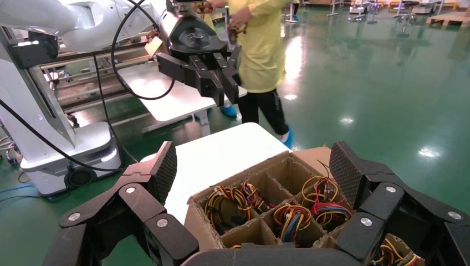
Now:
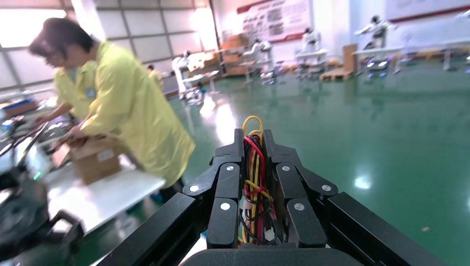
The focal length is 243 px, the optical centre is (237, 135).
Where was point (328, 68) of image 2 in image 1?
[442, 11]
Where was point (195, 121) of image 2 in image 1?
hidden
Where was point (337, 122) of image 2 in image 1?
[434, 77]
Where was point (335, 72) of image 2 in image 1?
[451, 16]
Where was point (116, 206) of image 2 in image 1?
[200, 103]
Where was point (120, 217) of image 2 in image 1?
[201, 114]
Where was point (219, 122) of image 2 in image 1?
[292, 53]
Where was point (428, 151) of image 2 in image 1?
out of view
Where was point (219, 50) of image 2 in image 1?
out of view
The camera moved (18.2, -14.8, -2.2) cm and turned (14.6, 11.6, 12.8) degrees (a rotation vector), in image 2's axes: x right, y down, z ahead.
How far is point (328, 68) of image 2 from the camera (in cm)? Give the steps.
In image 1: (442, 11)
Lens distortion: small
With the camera's turn undone = (442, 11) rotated by (-14.6, -11.6, -12.8) degrees = (336, 63)
Shift in x = 336 − 328 = 8 px, too small to triangulate
Estimated depth ≈ 696.6 cm
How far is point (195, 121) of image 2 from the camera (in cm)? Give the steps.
In image 1: hidden, so can't triangulate
Estimated depth ≈ 459.8 cm
